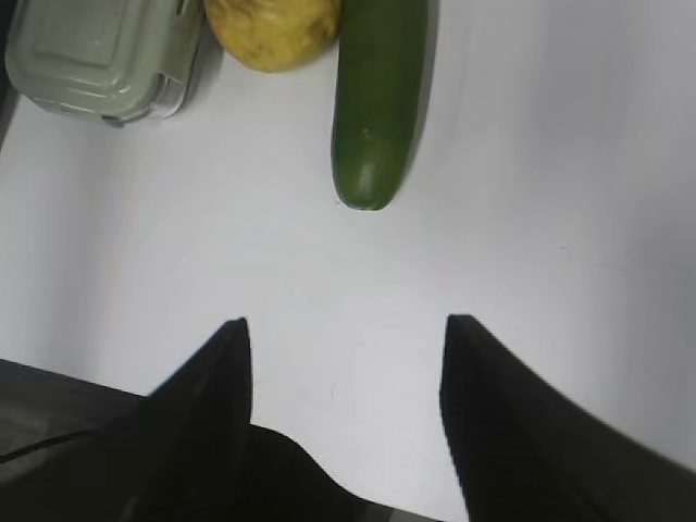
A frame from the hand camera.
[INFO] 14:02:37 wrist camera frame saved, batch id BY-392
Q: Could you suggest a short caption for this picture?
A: Gripper above produce on a white table
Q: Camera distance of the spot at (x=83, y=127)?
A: 14.2 inches.
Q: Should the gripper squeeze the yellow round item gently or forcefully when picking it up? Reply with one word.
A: Gently
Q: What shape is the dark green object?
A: Long with a rounded end
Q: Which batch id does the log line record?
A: The log line records batch id BY-392.
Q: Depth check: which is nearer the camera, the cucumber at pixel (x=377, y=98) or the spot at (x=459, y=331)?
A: The spot at (x=459, y=331).
